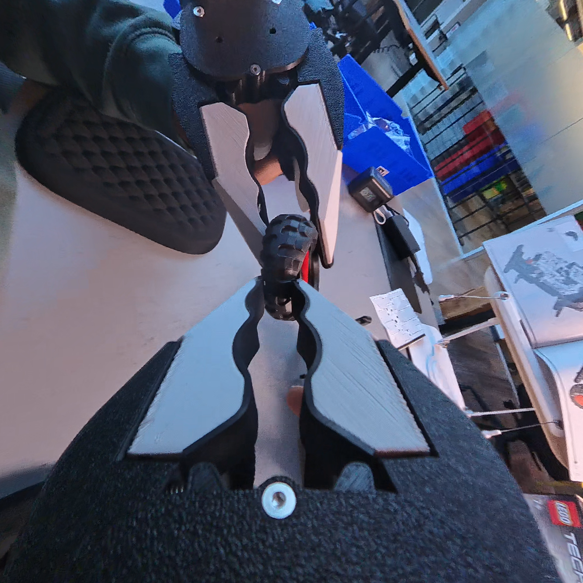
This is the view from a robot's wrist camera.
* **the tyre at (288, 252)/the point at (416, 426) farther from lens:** The tyre at (288, 252).
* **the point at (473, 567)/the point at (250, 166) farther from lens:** The point at (250, 166).
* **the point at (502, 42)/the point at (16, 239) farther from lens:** The point at (502, 42).
